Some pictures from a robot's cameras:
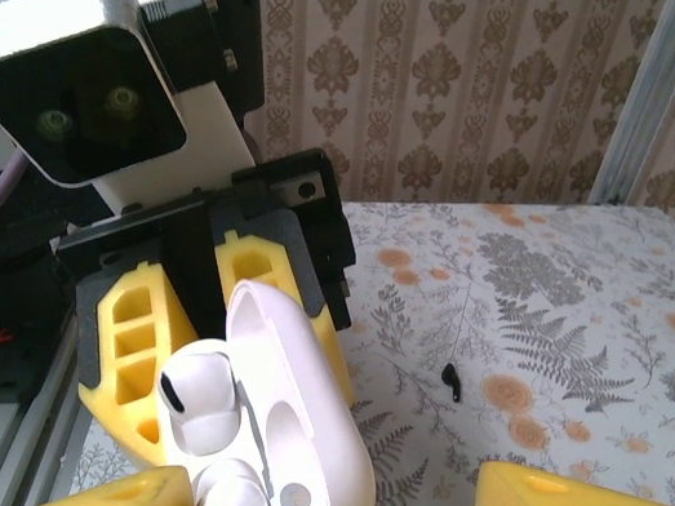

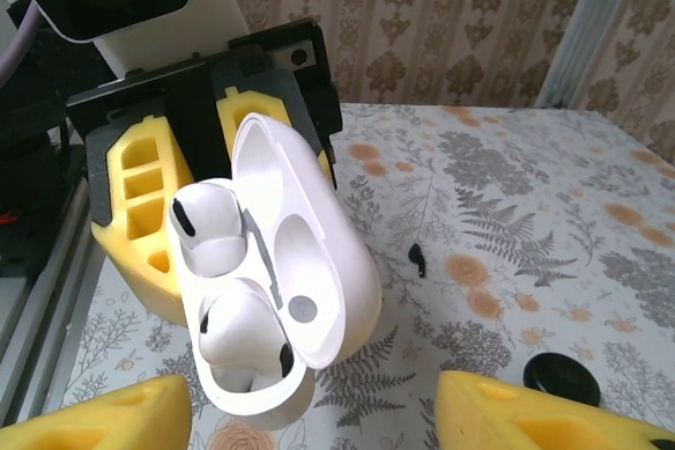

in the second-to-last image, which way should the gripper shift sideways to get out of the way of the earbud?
right
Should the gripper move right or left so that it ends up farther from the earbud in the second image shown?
right
